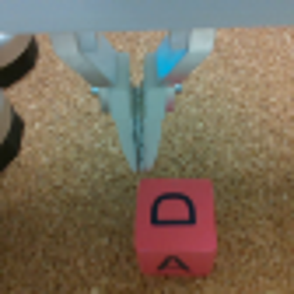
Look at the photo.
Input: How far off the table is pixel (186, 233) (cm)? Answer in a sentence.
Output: Its height is 3.2 cm.
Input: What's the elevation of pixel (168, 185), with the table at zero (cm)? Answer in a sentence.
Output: Its height is 3.3 cm.
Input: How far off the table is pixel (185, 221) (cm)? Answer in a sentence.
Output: It's 3.2 cm up.
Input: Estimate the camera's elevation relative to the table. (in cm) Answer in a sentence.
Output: The camera is at 19.0 cm.
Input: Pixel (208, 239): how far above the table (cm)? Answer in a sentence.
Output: Its height is 3.2 cm.
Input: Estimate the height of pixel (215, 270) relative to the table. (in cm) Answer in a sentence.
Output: It's 0.0 cm up.
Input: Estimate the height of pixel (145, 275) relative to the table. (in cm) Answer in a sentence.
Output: It's 0.0 cm up.
